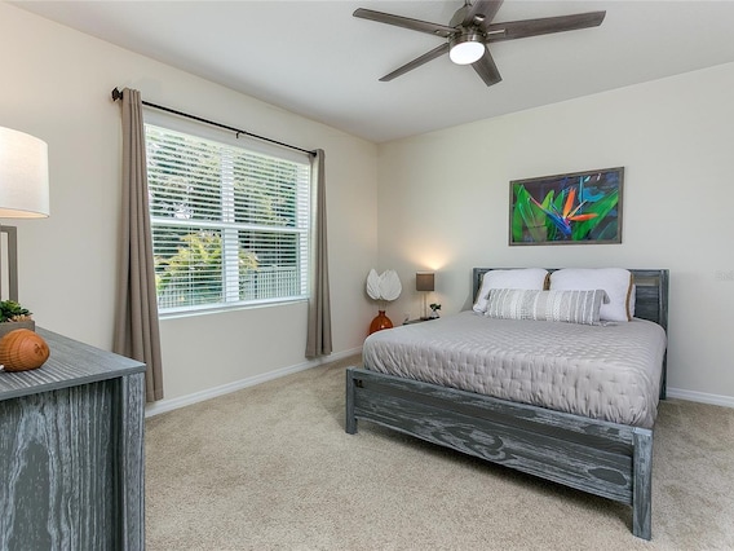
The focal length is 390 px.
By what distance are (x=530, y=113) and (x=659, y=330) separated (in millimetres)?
2214

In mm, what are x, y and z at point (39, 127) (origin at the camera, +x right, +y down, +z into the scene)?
(-1944, -878, 2242)

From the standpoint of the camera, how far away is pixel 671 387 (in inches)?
130

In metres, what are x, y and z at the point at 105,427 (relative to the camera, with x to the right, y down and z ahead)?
(-0.71, 0.41, 1.04)

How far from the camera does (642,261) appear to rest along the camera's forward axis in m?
3.34

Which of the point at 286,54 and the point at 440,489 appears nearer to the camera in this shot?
the point at 440,489

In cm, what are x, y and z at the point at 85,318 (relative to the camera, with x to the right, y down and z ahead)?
(-182, 28, 245)

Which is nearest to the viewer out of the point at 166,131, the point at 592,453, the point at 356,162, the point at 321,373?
the point at 592,453

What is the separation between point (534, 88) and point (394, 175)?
1.81 metres

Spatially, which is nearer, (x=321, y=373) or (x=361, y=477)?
(x=361, y=477)

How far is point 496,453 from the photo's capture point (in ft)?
6.45

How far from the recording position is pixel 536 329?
8.72 ft

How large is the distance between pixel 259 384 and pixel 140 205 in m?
1.80

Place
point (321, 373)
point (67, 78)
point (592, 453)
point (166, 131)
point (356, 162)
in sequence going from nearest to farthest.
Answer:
point (592, 453)
point (67, 78)
point (166, 131)
point (321, 373)
point (356, 162)

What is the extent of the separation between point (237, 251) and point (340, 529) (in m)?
2.38

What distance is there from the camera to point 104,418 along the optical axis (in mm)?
1035

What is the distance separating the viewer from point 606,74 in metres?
3.11

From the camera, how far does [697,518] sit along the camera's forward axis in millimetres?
1752

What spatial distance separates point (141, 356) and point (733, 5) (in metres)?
4.12

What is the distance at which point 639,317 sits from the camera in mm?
3290

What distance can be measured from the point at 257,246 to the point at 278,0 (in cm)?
196

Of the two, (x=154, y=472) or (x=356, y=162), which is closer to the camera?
(x=154, y=472)

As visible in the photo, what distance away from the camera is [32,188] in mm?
1361
